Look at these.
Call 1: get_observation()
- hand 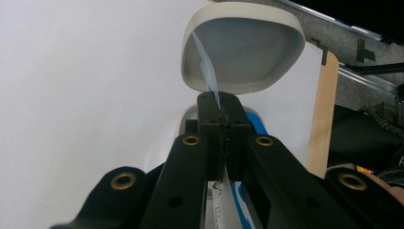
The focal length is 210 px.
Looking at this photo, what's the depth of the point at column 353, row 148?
The point at column 353, row 148 has a depth from the camera of 33.8 centimeters.
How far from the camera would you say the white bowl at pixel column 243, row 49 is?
The white bowl at pixel column 243, row 49 is at a depth of 13.6 centimeters.
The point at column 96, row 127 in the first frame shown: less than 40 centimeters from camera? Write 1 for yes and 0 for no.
1
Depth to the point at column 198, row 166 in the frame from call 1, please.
The camera is separated from the point at column 198, row 166 in the frame from call 1 by 6.5 centimeters.
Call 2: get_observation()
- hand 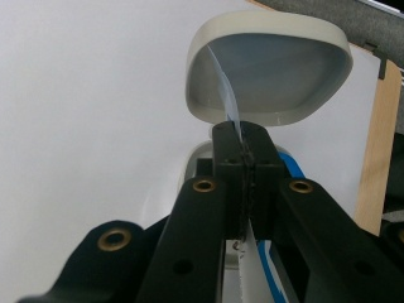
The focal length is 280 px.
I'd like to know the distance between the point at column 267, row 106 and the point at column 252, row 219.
A string stretched from the point at column 267, row 106 to the point at column 252, row 219 would measure 9.1 centimeters.
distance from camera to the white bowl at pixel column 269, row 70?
From the viewpoint of this photo, the white bowl at pixel column 269, row 70 is 13.1 centimeters away.
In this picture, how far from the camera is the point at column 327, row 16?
The distance from the camera to the point at column 327, row 16 is 116.4 centimeters.
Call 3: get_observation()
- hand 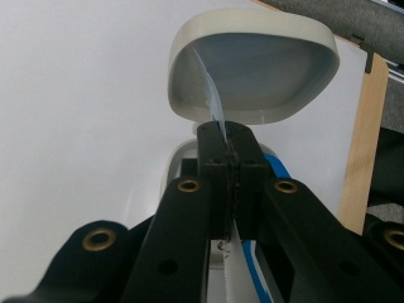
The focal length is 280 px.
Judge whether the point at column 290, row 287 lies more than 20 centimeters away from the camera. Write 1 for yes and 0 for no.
0
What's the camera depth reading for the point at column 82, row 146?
Along the camera's viewing axis, the point at column 82, row 146 is 25.6 centimeters out.
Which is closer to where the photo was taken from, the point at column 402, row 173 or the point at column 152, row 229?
Weighing the point at column 402, row 173 against the point at column 152, row 229 for camera distance, the nearer is the point at column 152, row 229.
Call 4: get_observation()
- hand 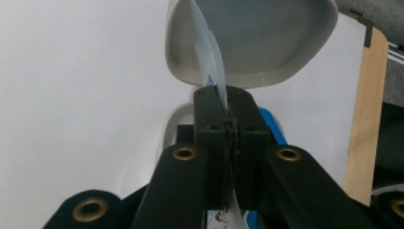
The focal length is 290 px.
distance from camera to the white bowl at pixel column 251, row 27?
Looking through the camera, the white bowl at pixel column 251, row 27 is about 13.6 centimeters away.
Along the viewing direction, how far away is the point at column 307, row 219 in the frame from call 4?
The point at column 307, row 219 in the frame from call 4 is at a depth of 5.6 centimeters.
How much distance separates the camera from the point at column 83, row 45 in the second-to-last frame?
The distance from the camera to the point at column 83, row 45 in the second-to-last frame is 28.6 centimeters.
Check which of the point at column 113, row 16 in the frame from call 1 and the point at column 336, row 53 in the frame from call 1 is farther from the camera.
Comparing the point at column 336, row 53 in the frame from call 1 and the point at column 113, row 16 in the frame from call 1, the more distant object is the point at column 336, row 53 in the frame from call 1.
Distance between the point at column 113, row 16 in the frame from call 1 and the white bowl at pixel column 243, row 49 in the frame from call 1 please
The distance of the point at column 113, row 16 in the frame from call 1 from the white bowl at pixel column 243, row 49 in the frame from call 1 is about 26.0 centimeters.
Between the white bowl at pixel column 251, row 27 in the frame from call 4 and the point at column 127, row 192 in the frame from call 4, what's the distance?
The direct distance between the white bowl at pixel column 251, row 27 in the frame from call 4 and the point at column 127, row 192 in the frame from call 4 works out to 17.3 centimeters.
